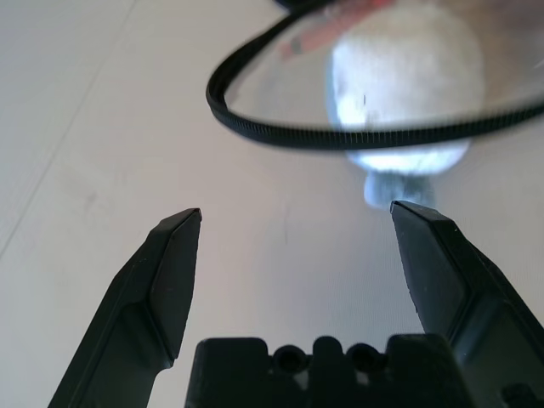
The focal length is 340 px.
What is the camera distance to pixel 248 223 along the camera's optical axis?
0.685ft

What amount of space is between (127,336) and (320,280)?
0.12m

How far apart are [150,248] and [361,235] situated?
0.12 m

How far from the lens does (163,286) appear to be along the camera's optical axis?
91 millimetres

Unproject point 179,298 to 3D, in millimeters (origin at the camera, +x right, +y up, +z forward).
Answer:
(-28, -28, 102)

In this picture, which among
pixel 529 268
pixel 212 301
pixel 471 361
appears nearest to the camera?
pixel 471 361

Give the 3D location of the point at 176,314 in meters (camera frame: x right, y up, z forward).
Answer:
(-0.028, -0.032, 0.099)

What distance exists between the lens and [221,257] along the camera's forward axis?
0.21 m

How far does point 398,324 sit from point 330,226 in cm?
5.9

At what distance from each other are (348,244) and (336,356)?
0.12 metres

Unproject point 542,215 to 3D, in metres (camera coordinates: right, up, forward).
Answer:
(0.120, -0.004, 0.147)

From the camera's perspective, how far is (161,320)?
87 millimetres

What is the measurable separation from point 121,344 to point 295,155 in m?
0.16

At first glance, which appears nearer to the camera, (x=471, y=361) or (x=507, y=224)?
(x=471, y=361)

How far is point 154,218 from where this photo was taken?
24.9cm

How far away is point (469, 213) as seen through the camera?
0.526 ft

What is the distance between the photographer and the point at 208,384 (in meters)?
0.06

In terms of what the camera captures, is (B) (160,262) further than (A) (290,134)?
No

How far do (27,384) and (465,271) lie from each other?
1.067ft

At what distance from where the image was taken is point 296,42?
240 millimetres

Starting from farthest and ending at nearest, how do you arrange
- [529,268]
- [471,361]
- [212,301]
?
[212,301] > [529,268] > [471,361]

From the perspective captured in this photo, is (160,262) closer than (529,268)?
Yes

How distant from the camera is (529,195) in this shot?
0.15m
